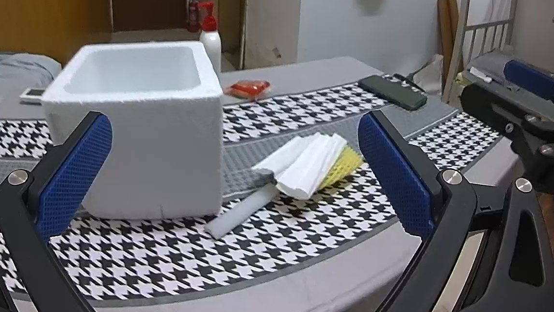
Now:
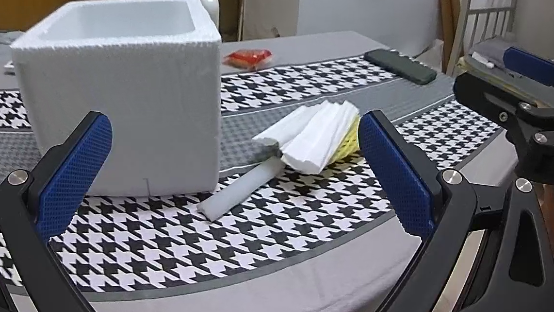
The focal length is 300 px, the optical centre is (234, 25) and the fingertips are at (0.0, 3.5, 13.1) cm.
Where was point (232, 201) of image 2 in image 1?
[233, 222]
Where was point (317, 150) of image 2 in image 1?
[307, 178]
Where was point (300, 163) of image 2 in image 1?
[291, 190]
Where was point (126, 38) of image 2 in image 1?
[142, 92]
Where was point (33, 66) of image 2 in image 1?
[63, 117]
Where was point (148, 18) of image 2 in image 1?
[156, 63]
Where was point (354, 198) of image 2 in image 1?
[340, 219]
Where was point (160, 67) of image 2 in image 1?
[171, 118]
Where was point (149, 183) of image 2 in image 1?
[162, 208]
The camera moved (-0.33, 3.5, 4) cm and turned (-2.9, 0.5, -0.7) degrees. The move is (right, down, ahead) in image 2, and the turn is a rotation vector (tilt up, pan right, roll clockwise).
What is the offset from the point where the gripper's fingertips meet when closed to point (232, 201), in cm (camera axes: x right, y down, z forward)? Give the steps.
Match in image 1: (233, 222)
Lens distortion: too large to triangulate
Estimated depth ≈ 23.4 cm
Right of the camera ≈ -0.2 cm
Down from the camera ≈ 15.6 cm
Offset = (right, down, depth) - fingertips = (-0.2, 15.6, 23.4) - (0.0, 3.5, 13.1) = (-0.2, 12.1, 10.3) cm
Would the fingertips close on that exact spot? no
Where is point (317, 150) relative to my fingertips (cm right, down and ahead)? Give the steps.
Match in image 1: (307, 178)
Lens distortion: too large to triangulate
Estimated depth ≈ 25.7 cm
Right of the camera ≈ 7.8 cm
Down from the camera ≈ 11.7 cm
Offset = (right, down, depth) - fingertips = (7.8, 11.7, 25.7) - (0.0, 3.5, 13.1) = (7.8, 8.2, 12.6) cm
Would the fingertips close on that exact spot? no
